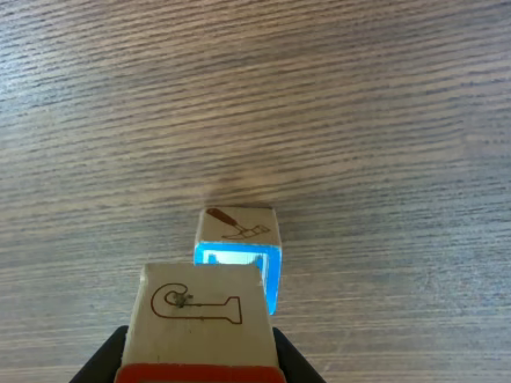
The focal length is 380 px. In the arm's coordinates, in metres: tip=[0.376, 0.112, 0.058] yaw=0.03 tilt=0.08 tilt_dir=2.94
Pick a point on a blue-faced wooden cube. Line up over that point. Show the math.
Blue-faced wooden cube: at (240, 252)
Going straight down, the gripper lands at: (208, 267)
Error right in the picture ≈ 0.010 m
Error up in the picture ≈ 0.005 m
Picture right, in the arm's axes = (cos(yaw), sin(yaw)) = (cos(0.03), sin(0.03)) = (1.000, 0.030)
Picture up, in the arm's axes = (-sin(yaw), cos(yaw)) = (-0.030, 1.000)
Move = error right * picture right + error up * picture up = 0.010 * (1.000, 0.030) + 0.005 * (-0.030, 1.000) = (0.010, 0.005) m
Target = tip + move = (0.376, 0.112) + (0.010, 0.005) = (0.386, 0.117) m
Length of the move = sqrt(0.010^2 + 0.005^2) = 0.011 m
Lined up before moving (within 0.02 m)? 0.011 < 0.02, so yes
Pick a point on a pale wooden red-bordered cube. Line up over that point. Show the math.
Pale wooden red-bordered cube: at (199, 310)
Going straight down, the gripper lands at: (208, 267)
Error right in the picture ≈ 0.001 m
Error up in the picture ≈ 0.017 m (measured in the arm's xy plane; from this camera angle, the point appears below the landing spot)
Picture right, in the arm's axes = (cos(yaw), sin(yaw)) = (cos(0.03), sin(0.03)) = (1.000, 0.030)
Picture up, in the arm's axes = (-sin(yaw), cos(yaw)) = (-0.030, 1.000)
Move = error right * picture right + error up * picture up = 0.001 * (1.000, 0.030) + 0.017 * (-0.030, 1.000) = (0.000, 0.017) m
Target = tip + move = (0.376, 0.112) + (0.000, 0.017) = (0.376, 0.129) m
Length of the move = sqrt(0.000^2 + 0.017^2) = 0.017 m
Lined up before moving (within 0.02 m)? 0.017 < 0.02, so yes
